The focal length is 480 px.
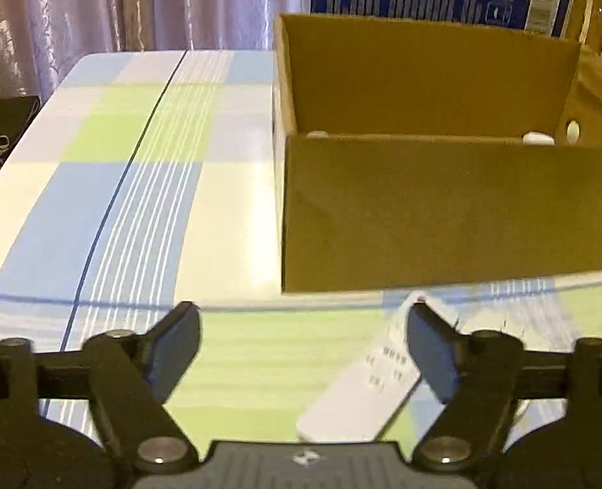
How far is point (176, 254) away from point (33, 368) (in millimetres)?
285

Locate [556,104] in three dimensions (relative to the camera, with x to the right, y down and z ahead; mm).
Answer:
(293, -153, 480)

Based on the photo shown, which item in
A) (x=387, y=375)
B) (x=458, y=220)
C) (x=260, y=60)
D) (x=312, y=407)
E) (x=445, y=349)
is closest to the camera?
(x=445, y=349)

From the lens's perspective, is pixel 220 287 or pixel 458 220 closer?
pixel 458 220

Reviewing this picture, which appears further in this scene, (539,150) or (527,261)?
(527,261)

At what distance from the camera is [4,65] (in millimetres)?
1370

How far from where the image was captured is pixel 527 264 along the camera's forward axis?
0.343 meters

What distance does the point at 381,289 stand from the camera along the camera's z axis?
34.6 cm

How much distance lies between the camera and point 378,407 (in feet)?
0.846

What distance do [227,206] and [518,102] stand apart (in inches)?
13.07

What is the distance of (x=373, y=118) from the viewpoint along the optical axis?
0.482 metres

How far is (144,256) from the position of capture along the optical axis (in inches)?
14.13

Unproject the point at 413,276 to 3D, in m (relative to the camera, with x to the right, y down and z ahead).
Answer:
(0.079, 0.023, 0.338)

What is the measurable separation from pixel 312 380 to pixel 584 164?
222 mm

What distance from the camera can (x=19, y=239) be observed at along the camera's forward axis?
0.358 metres

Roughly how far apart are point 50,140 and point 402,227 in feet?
1.258

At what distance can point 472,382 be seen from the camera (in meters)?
0.081

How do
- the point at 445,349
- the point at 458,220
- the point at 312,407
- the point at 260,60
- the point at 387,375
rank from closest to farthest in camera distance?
the point at 445,349, the point at 312,407, the point at 387,375, the point at 458,220, the point at 260,60

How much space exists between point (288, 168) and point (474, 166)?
109 mm

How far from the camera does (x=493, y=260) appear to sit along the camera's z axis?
1.096 feet

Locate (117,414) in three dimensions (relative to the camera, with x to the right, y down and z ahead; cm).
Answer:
(-2.9, 2.8, 7.1)

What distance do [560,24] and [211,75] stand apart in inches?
17.03

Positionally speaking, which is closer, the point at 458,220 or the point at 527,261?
the point at 458,220
